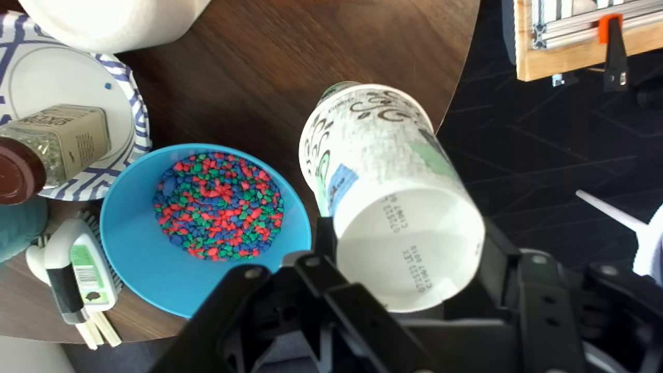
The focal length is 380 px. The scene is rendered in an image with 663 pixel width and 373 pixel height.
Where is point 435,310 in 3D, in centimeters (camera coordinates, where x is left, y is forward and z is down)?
(-37.1, 139.1, 44.4)

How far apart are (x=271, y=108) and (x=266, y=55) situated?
46mm

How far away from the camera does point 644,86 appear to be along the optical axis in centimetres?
143.1

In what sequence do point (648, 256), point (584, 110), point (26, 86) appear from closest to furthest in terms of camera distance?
point (26, 86) < point (648, 256) < point (584, 110)

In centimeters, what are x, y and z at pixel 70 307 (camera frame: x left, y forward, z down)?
(23.7, 34.2, 10.7)

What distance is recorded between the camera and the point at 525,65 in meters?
0.603

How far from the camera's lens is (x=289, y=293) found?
115mm

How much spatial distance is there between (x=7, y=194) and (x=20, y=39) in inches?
4.97

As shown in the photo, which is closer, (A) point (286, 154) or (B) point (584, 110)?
(A) point (286, 154)

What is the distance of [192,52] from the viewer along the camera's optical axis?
1.061 ft

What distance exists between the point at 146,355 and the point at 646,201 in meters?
2.092

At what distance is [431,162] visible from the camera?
154mm

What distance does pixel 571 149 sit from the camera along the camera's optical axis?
1534mm

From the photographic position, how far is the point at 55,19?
216 millimetres

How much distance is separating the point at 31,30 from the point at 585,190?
186.8 cm

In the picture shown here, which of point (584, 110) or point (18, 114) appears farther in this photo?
point (584, 110)

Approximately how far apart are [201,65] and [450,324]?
30.7 centimetres

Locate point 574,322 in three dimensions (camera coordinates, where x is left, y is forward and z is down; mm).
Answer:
(-56, 89, 31)

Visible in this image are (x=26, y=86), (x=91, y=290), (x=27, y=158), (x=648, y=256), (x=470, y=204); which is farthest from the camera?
(x=648, y=256)

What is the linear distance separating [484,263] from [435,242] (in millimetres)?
20

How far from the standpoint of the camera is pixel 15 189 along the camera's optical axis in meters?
0.249

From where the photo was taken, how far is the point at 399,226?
5.95 inches

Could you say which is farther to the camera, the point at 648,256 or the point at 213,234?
the point at 648,256
